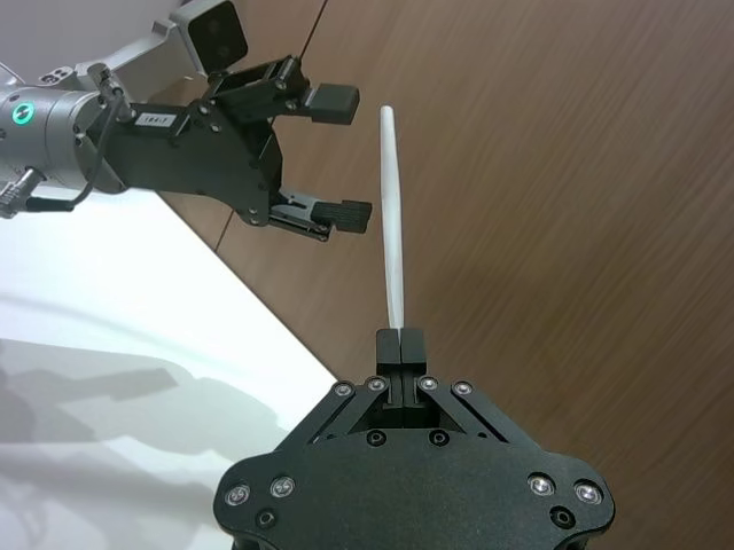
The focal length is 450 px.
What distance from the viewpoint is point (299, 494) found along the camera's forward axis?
0.347ft

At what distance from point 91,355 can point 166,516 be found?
7.42 inches

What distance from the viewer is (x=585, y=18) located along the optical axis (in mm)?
444

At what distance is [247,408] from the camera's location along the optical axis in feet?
1.595

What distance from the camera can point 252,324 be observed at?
62.9 cm

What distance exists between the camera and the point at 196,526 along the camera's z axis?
34.4 cm

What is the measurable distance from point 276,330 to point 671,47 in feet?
1.818

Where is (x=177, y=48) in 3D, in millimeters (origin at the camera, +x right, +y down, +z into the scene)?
(-134, -159, 313)

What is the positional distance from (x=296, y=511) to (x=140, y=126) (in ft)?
0.726

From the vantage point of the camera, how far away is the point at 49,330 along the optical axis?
0.441 metres

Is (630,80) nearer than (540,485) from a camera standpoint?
No

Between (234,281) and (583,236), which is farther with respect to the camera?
(234,281)

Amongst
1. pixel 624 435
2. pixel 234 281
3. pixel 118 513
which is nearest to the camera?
pixel 118 513

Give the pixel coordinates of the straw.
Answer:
(393, 219)

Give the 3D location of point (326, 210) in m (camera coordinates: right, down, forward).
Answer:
(-0.026, -0.040, 0.279)

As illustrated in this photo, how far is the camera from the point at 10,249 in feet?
1.723

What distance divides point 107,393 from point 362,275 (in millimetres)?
302

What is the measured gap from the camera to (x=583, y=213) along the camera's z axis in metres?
0.436
